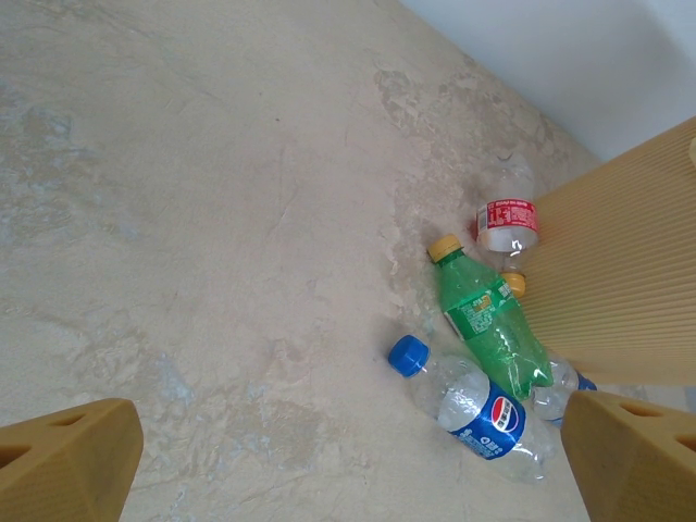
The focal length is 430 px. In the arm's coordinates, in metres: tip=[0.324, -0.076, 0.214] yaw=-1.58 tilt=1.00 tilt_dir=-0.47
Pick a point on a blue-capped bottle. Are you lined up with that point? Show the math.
Blue-capped bottle: at (473, 408)
Going straight down, the gripper lands at: (150, 424)
Offset right in the picture: about 0.222 m
Offset up in the picture: about 0.016 m
Picture right, in the arm's axes = (cos(yaw), sin(yaw)) = (cos(-1.58), sin(-1.58)) = (-0.009, -1.000)
Picture up, in the arm's axes = (-sin(yaw), cos(yaw)) = (1.000, -0.009)
Move = offset right * picture right + offset up * picture up = 0.222 * (-0.009, -1.000) + 0.016 * (1.000, -0.009) = (0.014, -0.222) m
New position = tip + move = (0.324, -0.076) + (0.014, -0.222) = (0.338, -0.298) m
Length of the move = sqrt(0.014^2 + (-0.222)^2) = 0.222 m
Lined up (within 0.02 m)? 0.222 >= 0.02, so no
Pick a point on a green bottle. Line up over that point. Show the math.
Green bottle: at (487, 321)
Going straight down, the gripper lands at: (150, 424)
Offset right in the picture: about 0.254 m
Offset up in the picture: about 0.090 m
Picture right, in the arm's axes = (cos(yaw), sin(yaw)) = (cos(-1.58), sin(-1.58)) = (-0.009, -1.000)
Picture up, in the arm's axes = (-sin(yaw), cos(yaw)) = (1.000, -0.009)
Move = offset right * picture right + offset up * picture up = 0.254 * (-0.009, -1.000) + 0.090 * (1.000, -0.009) = (0.088, -0.255) m
New position = tip + move = (0.324, -0.076) + (0.088, -0.255) = (0.412, -0.331) m
Length of the move = sqrt(0.088^2 + (-0.255)^2) = 0.270 m
Lined up already (within 0.02 m)? 0.270 >= 0.02, so no
